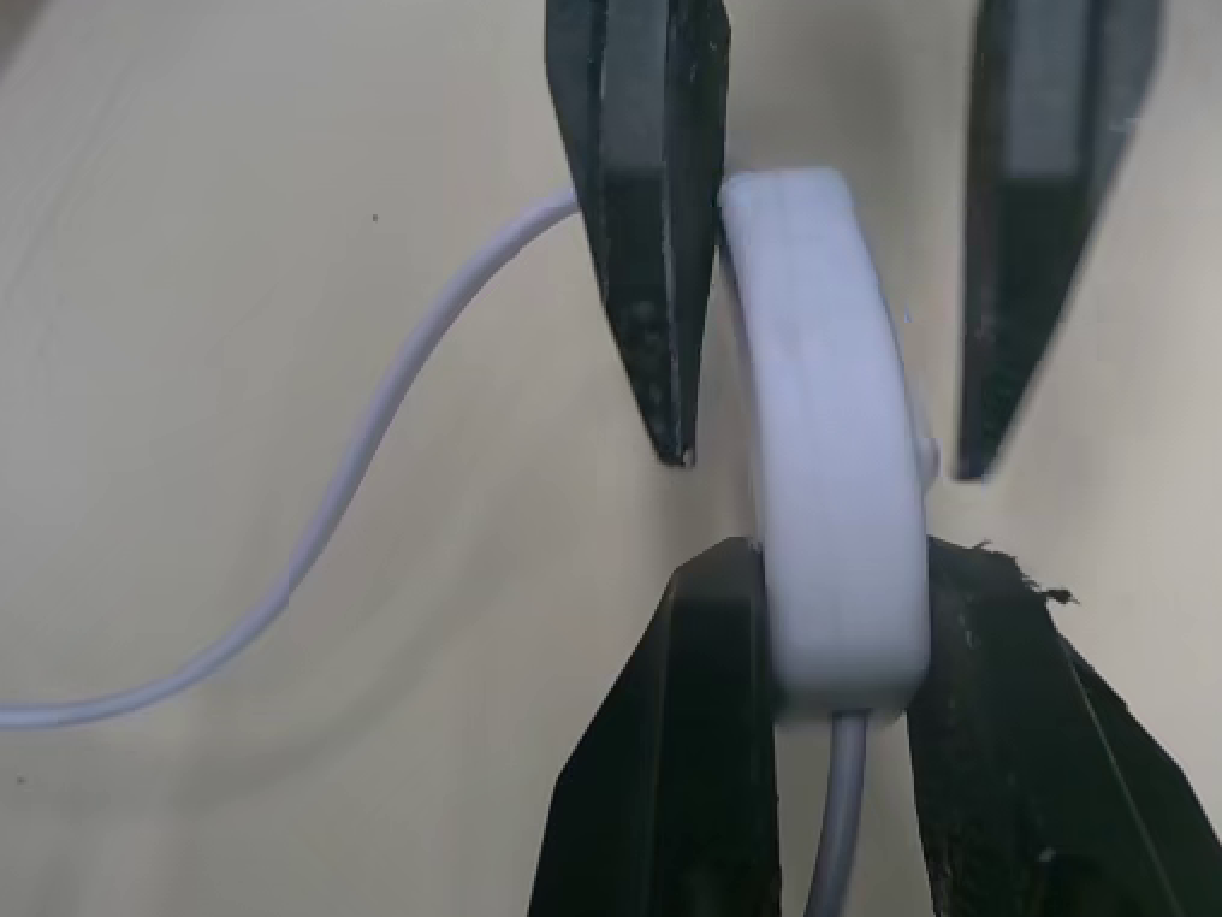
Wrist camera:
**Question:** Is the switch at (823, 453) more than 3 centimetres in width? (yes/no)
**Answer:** No

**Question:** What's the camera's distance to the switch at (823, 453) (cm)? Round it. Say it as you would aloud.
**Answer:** Eight centimetres

